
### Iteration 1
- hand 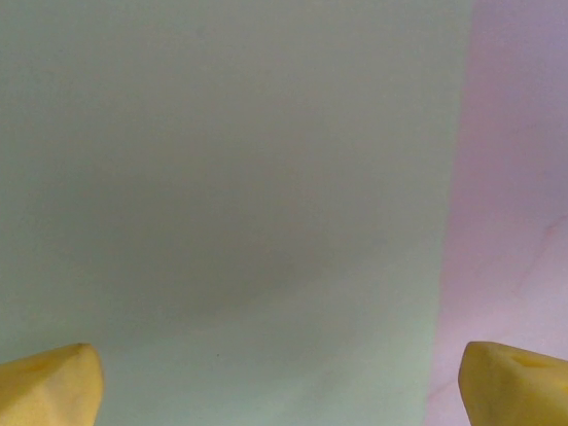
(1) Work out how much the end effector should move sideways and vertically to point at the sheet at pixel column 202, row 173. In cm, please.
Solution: 2.1 to the left and 3.4 up

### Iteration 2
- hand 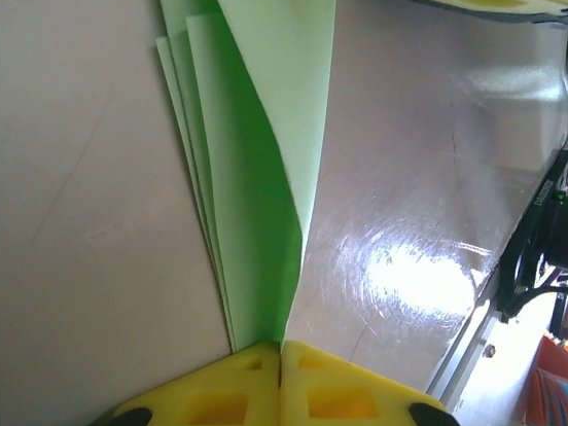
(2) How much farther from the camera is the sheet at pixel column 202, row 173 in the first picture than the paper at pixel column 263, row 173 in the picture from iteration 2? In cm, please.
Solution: 3.1
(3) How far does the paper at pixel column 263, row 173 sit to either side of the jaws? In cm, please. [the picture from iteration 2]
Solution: 0.4 to the left
